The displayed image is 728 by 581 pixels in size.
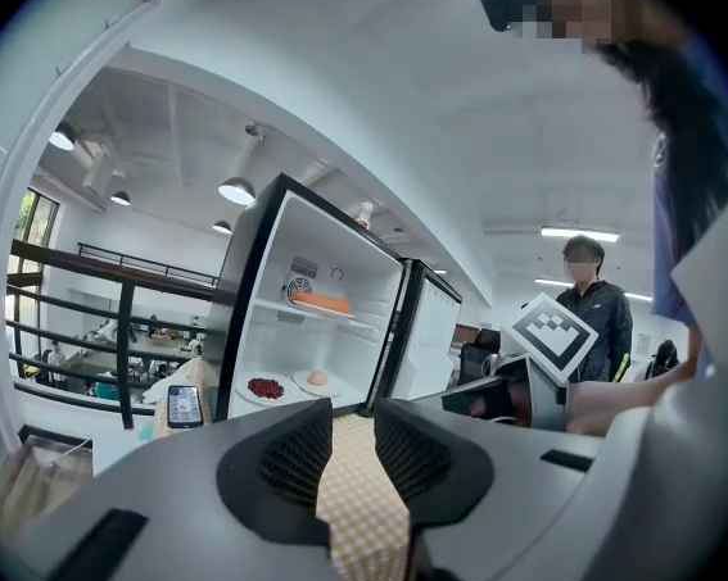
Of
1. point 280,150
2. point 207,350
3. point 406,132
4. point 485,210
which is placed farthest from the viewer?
point 485,210

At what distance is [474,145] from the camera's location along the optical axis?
2268mm

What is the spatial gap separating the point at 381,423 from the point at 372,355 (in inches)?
18.32

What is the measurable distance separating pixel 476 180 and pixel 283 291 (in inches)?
145.23

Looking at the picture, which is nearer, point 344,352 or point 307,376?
point 307,376

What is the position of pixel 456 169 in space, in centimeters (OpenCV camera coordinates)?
(147.8, -192.1, 270.2)

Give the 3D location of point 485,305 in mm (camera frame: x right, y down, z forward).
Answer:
(3579, 416, 5224)

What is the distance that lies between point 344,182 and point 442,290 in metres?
3.61

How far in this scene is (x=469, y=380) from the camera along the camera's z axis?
4.437 ft

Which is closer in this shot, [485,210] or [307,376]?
[307,376]

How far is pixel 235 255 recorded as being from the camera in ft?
1.14

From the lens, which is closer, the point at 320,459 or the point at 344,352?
the point at 320,459

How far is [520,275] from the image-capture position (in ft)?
16.86

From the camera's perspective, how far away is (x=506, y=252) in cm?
433.9

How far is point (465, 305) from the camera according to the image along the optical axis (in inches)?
232.53

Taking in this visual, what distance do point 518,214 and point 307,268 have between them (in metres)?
4.41

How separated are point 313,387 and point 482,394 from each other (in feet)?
1.48

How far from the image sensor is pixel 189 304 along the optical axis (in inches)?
141.22

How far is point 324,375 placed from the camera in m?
0.52

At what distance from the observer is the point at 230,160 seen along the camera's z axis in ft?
9.32

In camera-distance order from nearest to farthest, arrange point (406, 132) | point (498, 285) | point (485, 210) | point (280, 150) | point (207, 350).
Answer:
point (207, 350), point (406, 132), point (280, 150), point (485, 210), point (498, 285)

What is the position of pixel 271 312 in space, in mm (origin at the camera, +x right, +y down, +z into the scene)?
(-256, 59, 499)

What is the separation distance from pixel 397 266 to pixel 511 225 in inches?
177.38
